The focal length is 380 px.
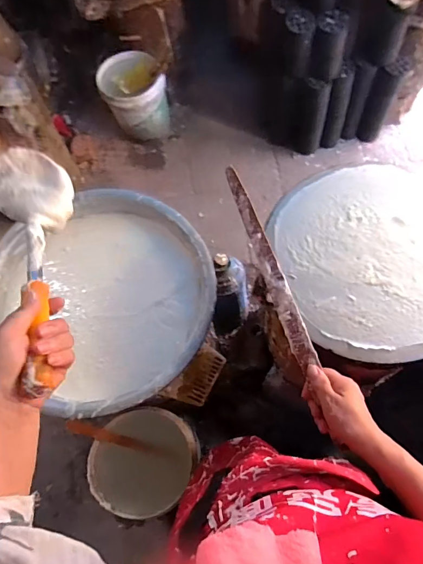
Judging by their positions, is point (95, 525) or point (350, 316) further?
point (95, 525)

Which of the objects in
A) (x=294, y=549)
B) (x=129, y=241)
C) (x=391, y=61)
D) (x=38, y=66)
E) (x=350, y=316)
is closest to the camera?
(x=294, y=549)

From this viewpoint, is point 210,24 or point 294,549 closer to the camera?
point 294,549

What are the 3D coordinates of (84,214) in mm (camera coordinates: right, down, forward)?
(-291, -149, 942)

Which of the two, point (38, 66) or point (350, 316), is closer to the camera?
point (350, 316)

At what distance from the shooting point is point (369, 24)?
133.9cm

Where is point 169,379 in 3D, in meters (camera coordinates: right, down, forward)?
(-0.079, 0.193, 0.728)

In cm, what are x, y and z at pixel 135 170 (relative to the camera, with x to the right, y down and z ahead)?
(-33.2, -48.6, 183.4)

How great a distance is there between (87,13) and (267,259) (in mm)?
1547

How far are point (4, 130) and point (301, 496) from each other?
1600 millimetres

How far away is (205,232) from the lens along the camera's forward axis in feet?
5.57

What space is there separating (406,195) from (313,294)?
25.2cm

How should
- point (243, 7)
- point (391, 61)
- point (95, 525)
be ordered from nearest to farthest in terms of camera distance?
point (95, 525) < point (391, 61) < point (243, 7)

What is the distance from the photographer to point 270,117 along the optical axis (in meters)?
1.77

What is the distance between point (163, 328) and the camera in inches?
31.94

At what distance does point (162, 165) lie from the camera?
1843mm

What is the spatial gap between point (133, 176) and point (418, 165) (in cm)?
127.7

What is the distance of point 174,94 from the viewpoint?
6.994ft

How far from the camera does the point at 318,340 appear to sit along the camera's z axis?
59.3 centimetres

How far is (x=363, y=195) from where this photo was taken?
668 mm

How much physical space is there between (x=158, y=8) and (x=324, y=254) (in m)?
1.46

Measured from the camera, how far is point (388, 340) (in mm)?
566

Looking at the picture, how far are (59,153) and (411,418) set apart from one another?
1732 mm
